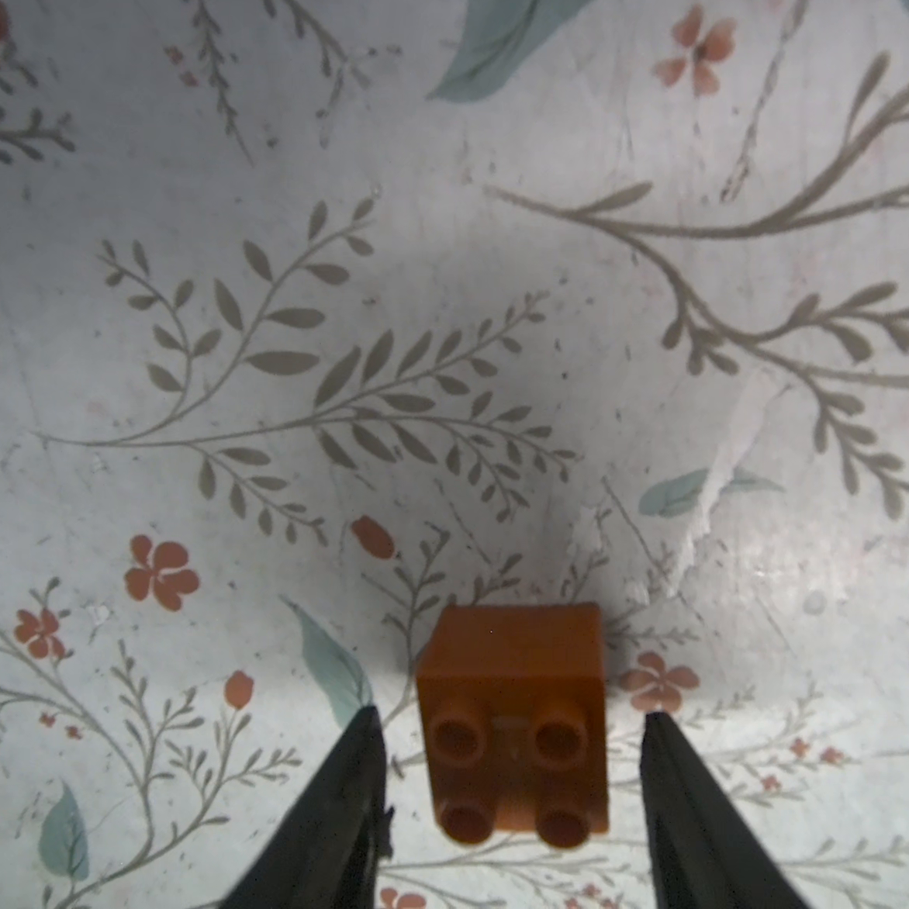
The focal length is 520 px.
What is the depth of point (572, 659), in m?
0.087
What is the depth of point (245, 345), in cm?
9.4
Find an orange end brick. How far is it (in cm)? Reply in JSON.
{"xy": [509, 678], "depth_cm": 8.4}
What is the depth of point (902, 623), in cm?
9.6
